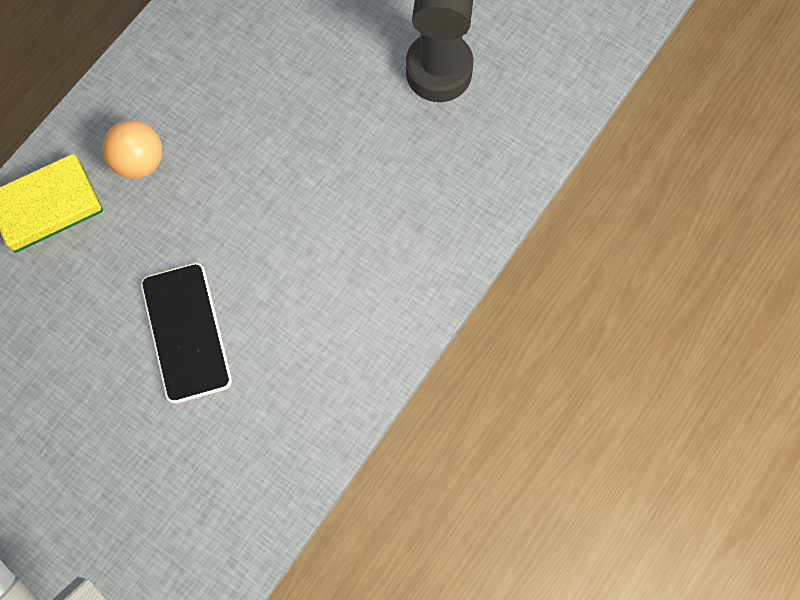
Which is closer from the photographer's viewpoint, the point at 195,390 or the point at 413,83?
the point at 195,390

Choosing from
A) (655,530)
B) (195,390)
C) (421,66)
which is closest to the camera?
(195,390)

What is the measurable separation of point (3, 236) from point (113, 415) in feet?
0.79

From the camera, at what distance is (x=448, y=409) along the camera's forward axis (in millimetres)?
1904

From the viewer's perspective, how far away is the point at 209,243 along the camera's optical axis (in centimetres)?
110.4

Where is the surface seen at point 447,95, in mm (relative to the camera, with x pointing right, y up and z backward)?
(56, 243, -1136)

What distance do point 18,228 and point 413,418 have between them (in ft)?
3.24

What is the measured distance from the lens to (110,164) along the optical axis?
3.554 feet

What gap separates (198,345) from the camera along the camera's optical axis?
1.06 metres

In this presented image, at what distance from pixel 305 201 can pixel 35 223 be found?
306mm

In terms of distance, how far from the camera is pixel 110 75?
3.825ft

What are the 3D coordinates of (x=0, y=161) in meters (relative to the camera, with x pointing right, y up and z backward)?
(-0.859, 0.298, -2.057)

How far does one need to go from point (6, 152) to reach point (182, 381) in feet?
4.10

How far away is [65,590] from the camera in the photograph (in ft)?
2.83

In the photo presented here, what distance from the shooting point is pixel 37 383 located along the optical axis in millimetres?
1059

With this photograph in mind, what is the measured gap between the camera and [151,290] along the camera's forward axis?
1.08m

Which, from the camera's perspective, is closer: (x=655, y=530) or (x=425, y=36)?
(x=425, y=36)
